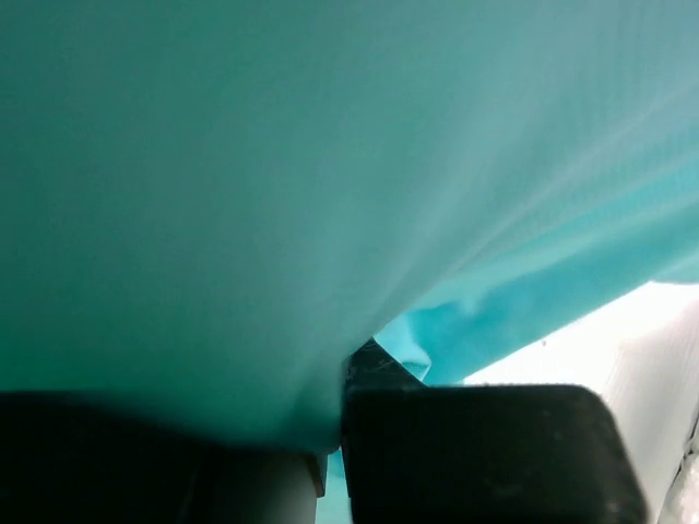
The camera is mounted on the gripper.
The photo places point (662,385) at a depth of 311 millimeters.
The depth of point (310,488) is 84 millimeters.
From the lens, point (39,501) is about 29 millimeters away.
The camera sees point (85,417) at a depth of 33 millimeters.
The estimated depth of point (306,472) from the camera is 78 millimeters.
Taking depth into account, point (310,488) and point (39,501) are 64 millimeters apart.
The Euclidean distance from point (431,427) to point (662,385) measures 365 millimeters.
